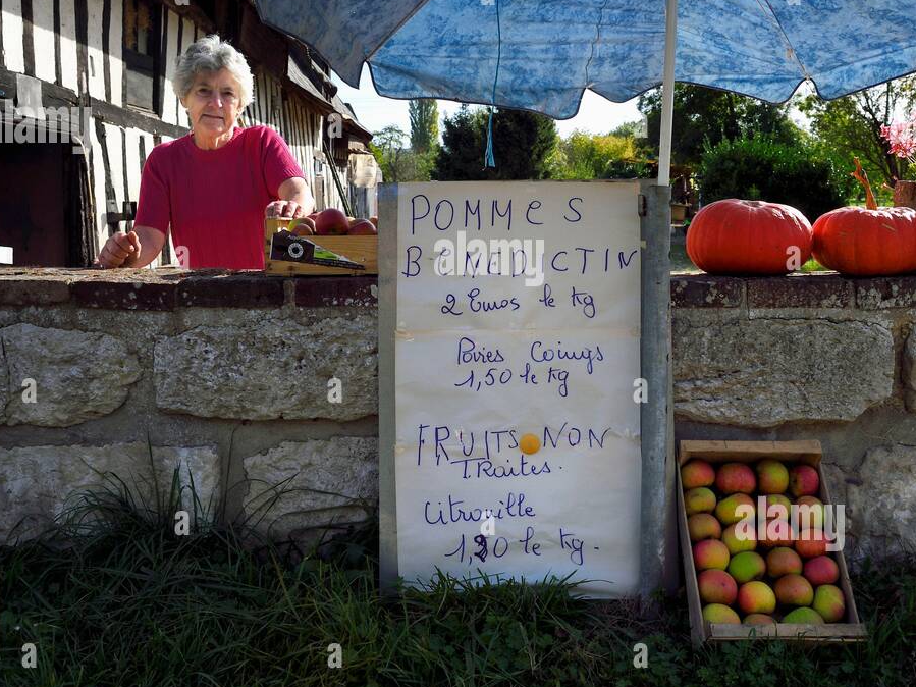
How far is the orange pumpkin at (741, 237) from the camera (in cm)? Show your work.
Endpoints: (685, 237), (812, 237)
Physical size: about 38.4 cm
Size in pixels = 812 - 685 = 127 px
Focal length: about 830 px
Depth = focal length * physical size / size in pixels = 830 * 38.4 / 127 = 251.0 cm
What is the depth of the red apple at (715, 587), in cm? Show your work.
Endpoints: (697, 587), (737, 587)
Physical size: about 10.6 cm
Size in pixels = 737 - 697 = 40 px
Depth = focal length * physical size / size in pixels = 830 * 10.6 / 40 = 219.9 cm
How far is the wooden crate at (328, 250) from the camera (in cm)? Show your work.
Endpoints: (265, 247), (377, 247)
Physical size: about 31.9 cm
Size in pixels = 377 - 265 = 112 px
Depth = focal length * physical size / size in pixels = 830 * 31.9 / 112 = 236.4 cm
